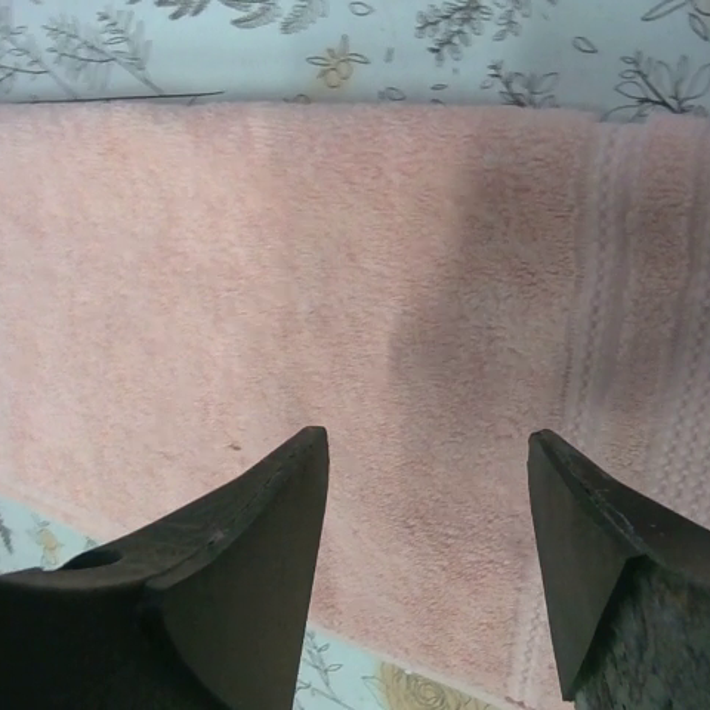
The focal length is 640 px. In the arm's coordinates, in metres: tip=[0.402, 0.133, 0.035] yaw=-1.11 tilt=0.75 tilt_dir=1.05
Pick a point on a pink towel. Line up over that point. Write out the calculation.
Pink towel: pixel (122, 287)
Where the gripper would land: (474, 402)
Gap right in the image ≈ -0.144 m
Gap up in the image ≈ 0.020 m
Image right, in the arm's axes = (cos(yaw), sin(yaw)) = (cos(-1.11), sin(-1.11)) = (0.445, -0.896)
Image up, in the arm's axes = (-sin(yaw), cos(yaw)) = (0.896, 0.445)
Move = gap right × image right + gap up × image up = -0.144 × (0.445, -0.896) + 0.020 × (0.896, 0.445) = (-0.046, 0.138) m
Target = tip + move = (0.402, 0.133) + (-0.046, 0.138) = (0.356, 0.271) m
Length of the move = √((-0.046)² + 0.138²) = 0.145 m
Already lined up (within 0.02 m)? 0.145 ≥ 0.02, so no
